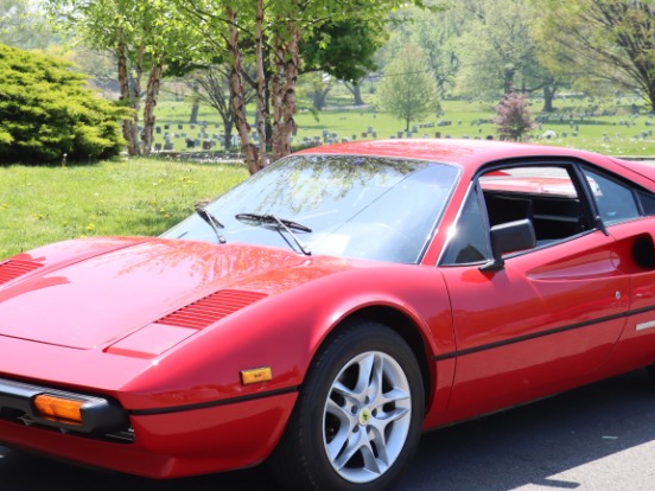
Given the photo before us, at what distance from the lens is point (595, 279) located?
5.49m

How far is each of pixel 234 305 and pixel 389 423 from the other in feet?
2.72

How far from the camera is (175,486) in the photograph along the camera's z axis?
15.6ft

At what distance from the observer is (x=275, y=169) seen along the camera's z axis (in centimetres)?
593

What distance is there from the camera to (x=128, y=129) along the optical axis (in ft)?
99.0

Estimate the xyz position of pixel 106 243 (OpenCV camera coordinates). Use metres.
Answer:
(-1.00, -0.01, 5.35)

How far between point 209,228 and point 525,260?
144 cm

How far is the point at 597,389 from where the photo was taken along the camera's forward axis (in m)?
6.46

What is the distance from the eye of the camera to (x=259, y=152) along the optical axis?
15299mm

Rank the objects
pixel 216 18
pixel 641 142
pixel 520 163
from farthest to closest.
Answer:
pixel 641 142, pixel 216 18, pixel 520 163

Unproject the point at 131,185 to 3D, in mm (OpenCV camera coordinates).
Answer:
(-2485, -759, 14974)

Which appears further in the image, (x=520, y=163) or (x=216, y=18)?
(x=216, y=18)

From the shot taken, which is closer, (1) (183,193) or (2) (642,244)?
(2) (642,244)

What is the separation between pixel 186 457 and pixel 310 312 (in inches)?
27.0

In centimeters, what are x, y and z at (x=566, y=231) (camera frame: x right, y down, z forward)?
(118, -7, 588)

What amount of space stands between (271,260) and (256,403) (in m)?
0.87

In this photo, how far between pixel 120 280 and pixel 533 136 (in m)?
65.7

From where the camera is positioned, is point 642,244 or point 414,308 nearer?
point 414,308

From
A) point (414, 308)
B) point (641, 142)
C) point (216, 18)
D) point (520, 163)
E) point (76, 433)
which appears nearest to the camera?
point (76, 433)

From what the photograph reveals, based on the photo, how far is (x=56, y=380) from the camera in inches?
155

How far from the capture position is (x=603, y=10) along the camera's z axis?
152 feet

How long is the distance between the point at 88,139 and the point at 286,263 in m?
12.5

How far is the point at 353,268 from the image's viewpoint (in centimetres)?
463
